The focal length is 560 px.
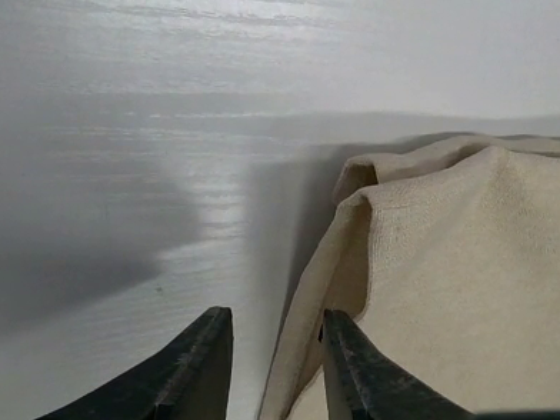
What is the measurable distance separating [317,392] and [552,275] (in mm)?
134

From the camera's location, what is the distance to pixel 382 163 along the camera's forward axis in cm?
17.8

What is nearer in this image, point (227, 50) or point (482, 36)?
point (227, 50)

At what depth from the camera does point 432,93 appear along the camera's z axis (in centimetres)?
19.7

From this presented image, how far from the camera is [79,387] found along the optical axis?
15.7cm

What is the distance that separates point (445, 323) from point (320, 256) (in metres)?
0.084

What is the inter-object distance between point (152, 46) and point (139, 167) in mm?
30

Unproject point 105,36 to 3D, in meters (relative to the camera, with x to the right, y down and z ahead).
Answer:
(-0.040, -0.039, 0.132)

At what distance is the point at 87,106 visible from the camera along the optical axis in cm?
13.5

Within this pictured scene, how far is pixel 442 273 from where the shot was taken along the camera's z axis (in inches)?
8.50

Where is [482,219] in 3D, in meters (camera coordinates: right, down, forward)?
(0.078, 0.004, 0.214)

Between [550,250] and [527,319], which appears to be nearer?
[550,250]

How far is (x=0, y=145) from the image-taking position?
12.7 centimetres

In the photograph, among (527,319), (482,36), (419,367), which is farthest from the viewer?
(527,319)

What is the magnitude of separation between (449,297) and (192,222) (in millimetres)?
119

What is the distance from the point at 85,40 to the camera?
0.130m

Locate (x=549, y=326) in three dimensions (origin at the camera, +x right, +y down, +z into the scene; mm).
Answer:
(141, 61, 283)

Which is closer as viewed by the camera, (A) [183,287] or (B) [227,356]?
(B) [227,356]

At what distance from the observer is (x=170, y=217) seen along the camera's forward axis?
0.513 ft

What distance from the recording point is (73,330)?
5.94 inches

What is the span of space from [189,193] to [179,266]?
2.2 cm

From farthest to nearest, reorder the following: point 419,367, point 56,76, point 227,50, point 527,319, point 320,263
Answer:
point 527,319
point 419,367
point 320,263
point 227,50
point 56,76

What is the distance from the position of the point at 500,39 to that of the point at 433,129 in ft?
0.139
